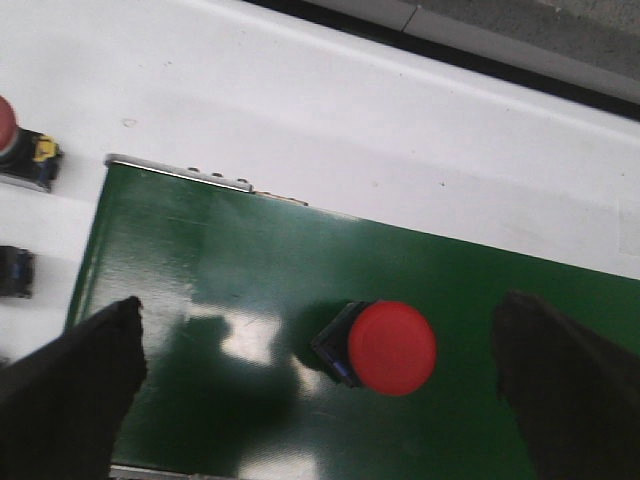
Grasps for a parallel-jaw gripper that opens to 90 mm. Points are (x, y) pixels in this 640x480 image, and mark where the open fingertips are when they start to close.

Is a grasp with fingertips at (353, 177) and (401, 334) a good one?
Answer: No

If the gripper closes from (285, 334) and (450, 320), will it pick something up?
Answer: Yes

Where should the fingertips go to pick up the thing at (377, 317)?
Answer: [[363, 412], [381, 280]]

